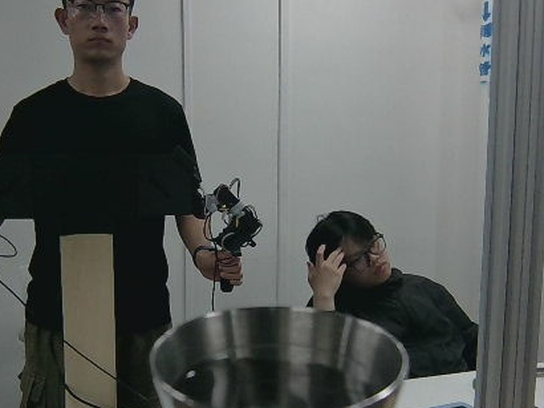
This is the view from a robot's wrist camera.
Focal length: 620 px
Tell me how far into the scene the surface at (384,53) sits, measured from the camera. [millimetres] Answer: About 2873 mm.
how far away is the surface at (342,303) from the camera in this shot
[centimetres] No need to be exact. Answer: Its depth is about 188 cm.
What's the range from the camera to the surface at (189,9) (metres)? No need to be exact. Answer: I'd estimate 2.51 m.
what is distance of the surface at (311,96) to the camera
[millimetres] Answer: Close to 2739 mm.
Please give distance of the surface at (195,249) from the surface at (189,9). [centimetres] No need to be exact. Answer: It comes to 133 cm.
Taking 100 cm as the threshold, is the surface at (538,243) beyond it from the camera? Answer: no
